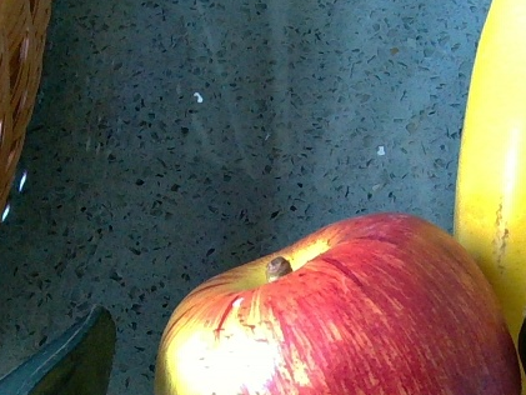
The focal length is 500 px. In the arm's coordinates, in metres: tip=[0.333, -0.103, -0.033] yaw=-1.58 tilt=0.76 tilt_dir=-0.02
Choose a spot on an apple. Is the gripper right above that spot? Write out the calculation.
Apple: at (342, 365)
Where the gripper would land: (310, 325)
Offset right in the image ≈ 0.002 m
Offset up in the image ≈ -0.007 m
Image right, in the arm's axes = (cos(yaw), sin(yaw)) = (cos(-1.58), sin(-1.58)) = (-0.009, -1.000)
Image up, in the arm's axes = (-sin(yaw), cos(yaw)) = (1.000, -0.009)
Move = offset right × image right + offset up × image up = 0.002 × (-0.009, -1.000) + (-0.007) × (1.000, -0.009) = (-0.007, -0.002) m
Goal = tip + move = (0.333, -0.103) + (-0.007, -0.002) = (0.326, -0.105) m
Distance to move = √((-0.007)² + (-0.002)²) = 0.007 m
Lined up (within 0.02 m)? 0.007 < 0.02, so yes
